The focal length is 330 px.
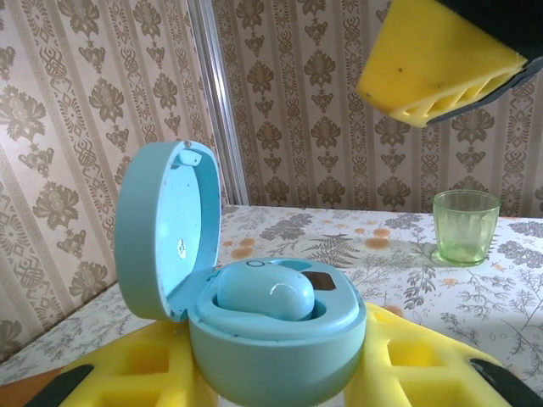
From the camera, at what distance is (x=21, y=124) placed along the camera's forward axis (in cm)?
44.9

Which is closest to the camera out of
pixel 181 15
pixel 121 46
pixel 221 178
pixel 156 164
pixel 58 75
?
pixel 156 164

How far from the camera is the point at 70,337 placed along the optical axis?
1.477 feet

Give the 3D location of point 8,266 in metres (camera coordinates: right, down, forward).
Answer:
(-0.357, 0.084, 0.439)

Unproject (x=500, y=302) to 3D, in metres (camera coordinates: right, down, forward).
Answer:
(0.271, 0.118, 0.393)

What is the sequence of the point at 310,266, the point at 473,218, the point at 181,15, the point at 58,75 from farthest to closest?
the point at 181,15, the point at 58,75, the point at 473,218, the point at 310,266

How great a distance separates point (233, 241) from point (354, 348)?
600 millimetres

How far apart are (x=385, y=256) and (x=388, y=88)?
0.450 m

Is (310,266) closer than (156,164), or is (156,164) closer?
(156,164)

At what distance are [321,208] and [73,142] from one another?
20.98 inches

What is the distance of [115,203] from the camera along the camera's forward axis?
58.2cm

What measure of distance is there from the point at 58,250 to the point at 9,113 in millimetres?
203

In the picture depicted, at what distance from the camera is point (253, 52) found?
0.733 meters

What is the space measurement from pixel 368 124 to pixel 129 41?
0.484 metres

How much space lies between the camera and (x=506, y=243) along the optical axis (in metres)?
0.504

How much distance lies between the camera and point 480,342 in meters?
0.344

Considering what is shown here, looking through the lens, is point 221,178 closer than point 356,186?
No

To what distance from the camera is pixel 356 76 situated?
657 mm

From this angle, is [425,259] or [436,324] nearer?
[436,324]

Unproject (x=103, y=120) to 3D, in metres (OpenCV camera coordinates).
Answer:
(-0.290, -0.141, 0.556)

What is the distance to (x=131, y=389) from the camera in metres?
0.054

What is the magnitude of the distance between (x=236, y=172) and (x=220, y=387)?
2.639 feet

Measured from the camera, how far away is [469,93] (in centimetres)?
12.0
